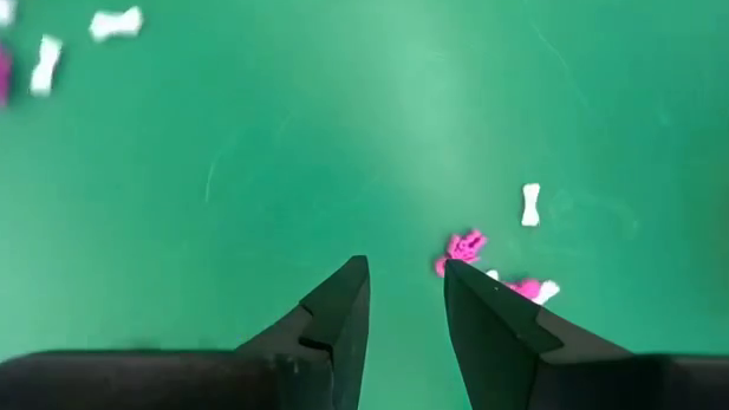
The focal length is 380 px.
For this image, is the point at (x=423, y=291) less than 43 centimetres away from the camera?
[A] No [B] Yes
[B] Yes
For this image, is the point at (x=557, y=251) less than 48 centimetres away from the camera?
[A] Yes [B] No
[A] Yes
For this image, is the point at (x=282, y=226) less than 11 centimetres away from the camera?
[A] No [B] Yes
[A] No
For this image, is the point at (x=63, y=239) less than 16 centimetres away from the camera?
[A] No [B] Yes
[A] No
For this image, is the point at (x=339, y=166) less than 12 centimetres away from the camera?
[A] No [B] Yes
[A] No
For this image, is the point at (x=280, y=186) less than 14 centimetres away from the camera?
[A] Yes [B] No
[B] No
